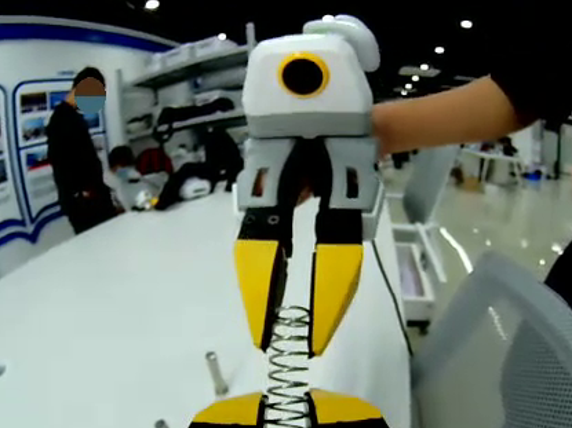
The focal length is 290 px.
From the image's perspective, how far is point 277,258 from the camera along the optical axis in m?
0.127

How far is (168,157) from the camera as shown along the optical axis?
8.580 feet

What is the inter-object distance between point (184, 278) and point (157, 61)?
2.750 meters

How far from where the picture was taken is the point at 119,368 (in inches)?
12.13

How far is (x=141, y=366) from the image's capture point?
31.4 centimetres

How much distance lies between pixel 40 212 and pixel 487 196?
18.379 ft

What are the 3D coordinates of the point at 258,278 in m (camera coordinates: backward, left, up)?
(-0.120, 0.012, -0.027)

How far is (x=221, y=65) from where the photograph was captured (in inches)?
98.61

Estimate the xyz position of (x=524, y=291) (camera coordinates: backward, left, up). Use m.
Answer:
(-0.186, -0.209, -0.057)

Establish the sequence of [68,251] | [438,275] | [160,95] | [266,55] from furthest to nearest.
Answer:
1. [160,95]
2. [68,251]
3. [438,275]
4. [266,55]

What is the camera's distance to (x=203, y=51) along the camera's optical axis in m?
2.310

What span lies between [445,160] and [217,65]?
2.251m

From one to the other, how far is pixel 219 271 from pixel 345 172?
481 mm

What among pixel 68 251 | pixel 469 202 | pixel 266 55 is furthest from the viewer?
pixel 469 202

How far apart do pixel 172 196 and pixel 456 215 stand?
3220 millimetres

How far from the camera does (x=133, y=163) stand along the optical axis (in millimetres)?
2166

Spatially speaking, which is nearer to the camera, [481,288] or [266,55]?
[266,55]

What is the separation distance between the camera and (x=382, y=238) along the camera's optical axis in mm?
694

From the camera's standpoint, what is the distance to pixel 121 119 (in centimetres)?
248.0

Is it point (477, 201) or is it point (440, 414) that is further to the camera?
point (477, 201)

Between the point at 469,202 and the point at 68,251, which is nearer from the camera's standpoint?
the point at 68,251

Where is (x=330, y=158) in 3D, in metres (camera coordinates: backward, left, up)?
(-0.165, -0.025, 0.032)

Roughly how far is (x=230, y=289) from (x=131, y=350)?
0.693 feet
